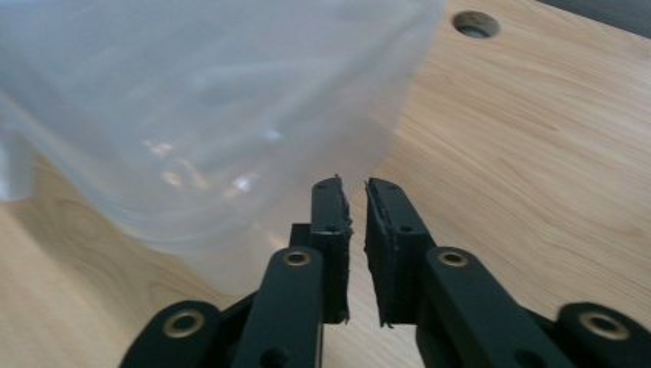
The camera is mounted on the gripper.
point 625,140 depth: 26.6 centimeters
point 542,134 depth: 26.8 centimeters
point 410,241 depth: 7.7 centimeters
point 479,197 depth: 23.7 centimeters
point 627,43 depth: 33.1 centimeters
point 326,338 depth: 18.8 centimeters
